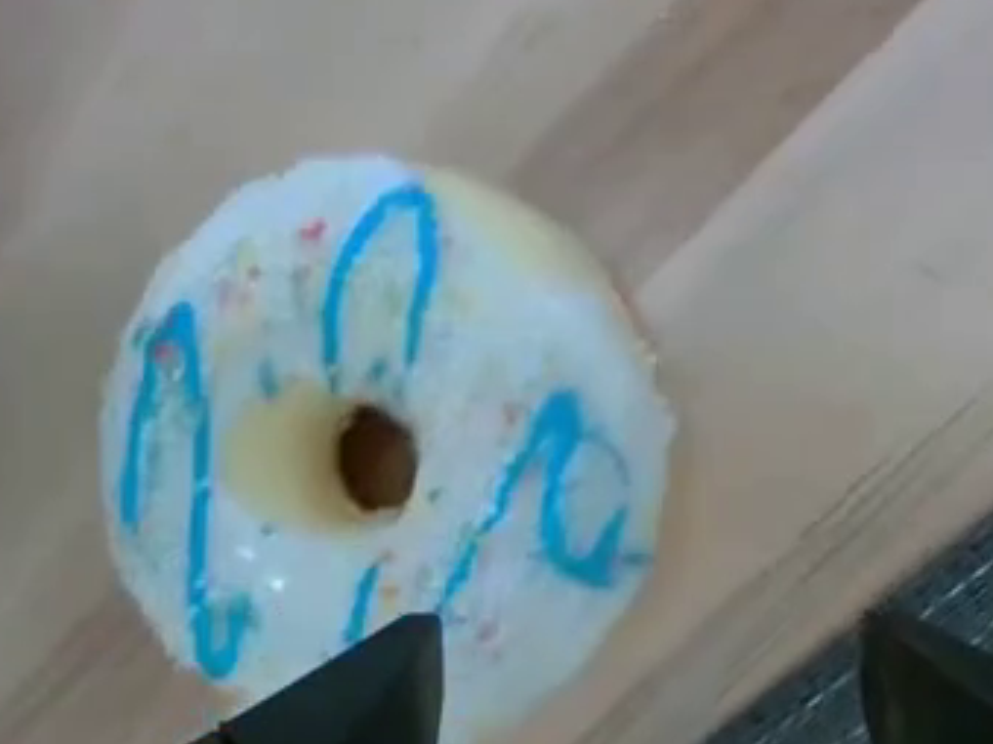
By how much, and which way, is the white donut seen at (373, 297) off to the side of the gripper? Reply in plain English. -> About 3.6 centimeters left, I think.
For the white donut, give the up-or-down offset from the gripper's boresight in the wrist image. Reply in plain English. -> You need 3.8 centimeters up.
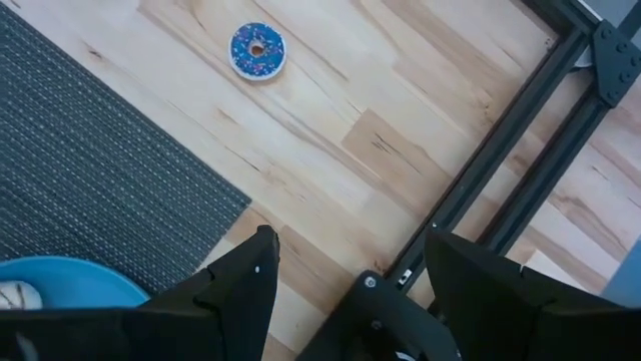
By how much, and which way, is the blue plate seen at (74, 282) off to the side of the gripper? Reply in plain English. -> About 21.5 centimeters left, I think.
For the blue plate, give the up-or-down offset from the gripper's boresight in the wrist image. Reply in plain English. -> You need 11.4 centimeters down.
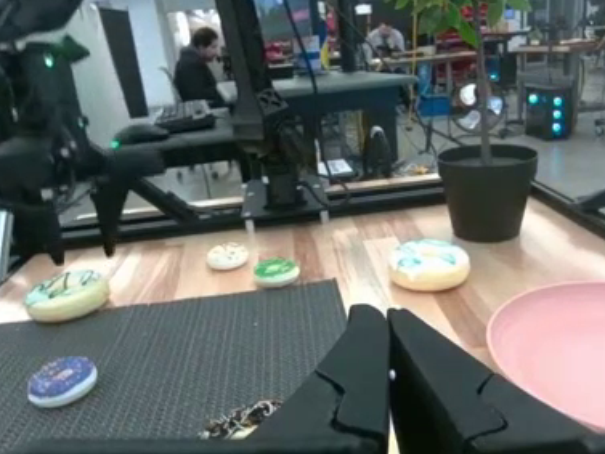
By how much, and which way, is the donut seen at (427, 265) off to the side of the gripper? Reply in plain English. -> About 7.7 centimeters right, I think.
